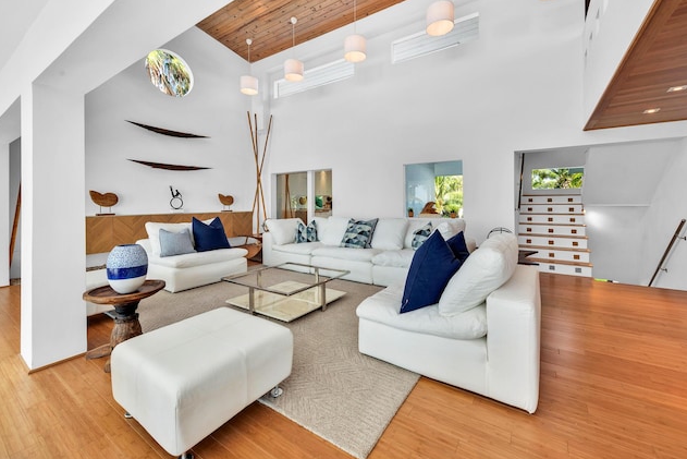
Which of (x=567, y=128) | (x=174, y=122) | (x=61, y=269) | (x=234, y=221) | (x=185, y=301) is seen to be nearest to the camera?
(x=61, y=269)

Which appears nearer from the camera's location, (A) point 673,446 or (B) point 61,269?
(A) point 673,446

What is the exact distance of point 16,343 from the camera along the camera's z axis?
2342 mm

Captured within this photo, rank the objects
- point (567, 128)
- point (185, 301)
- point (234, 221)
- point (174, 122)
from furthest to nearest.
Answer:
1. point (234, 221)
2. point (174, 122)
3. point (567, 128)
4. point (185, 301)

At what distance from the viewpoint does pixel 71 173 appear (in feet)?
6.90

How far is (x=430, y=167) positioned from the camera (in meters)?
5.16

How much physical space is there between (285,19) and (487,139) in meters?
4.17

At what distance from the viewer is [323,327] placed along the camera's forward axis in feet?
8.47

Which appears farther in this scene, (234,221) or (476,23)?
(234,221)

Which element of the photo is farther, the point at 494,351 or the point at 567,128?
the point at 567,128

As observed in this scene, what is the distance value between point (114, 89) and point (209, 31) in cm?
235

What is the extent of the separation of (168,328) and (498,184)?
4.46 m

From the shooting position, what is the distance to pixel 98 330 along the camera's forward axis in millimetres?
2616

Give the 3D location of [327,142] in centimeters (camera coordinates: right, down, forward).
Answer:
(-34, -178, 593)

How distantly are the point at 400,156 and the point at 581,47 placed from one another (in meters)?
2.71

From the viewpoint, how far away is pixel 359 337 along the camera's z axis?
2087mm

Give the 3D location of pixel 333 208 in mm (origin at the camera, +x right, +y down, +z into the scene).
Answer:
(-209, -427, 5985)

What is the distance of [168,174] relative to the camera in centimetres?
535

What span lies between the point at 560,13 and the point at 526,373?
474 cm

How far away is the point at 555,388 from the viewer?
1757mm

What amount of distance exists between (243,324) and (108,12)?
1.73 metres

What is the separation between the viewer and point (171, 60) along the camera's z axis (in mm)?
5460

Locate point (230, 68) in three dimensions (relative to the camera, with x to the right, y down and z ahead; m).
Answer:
(-2.54, -3.60, 6.45)
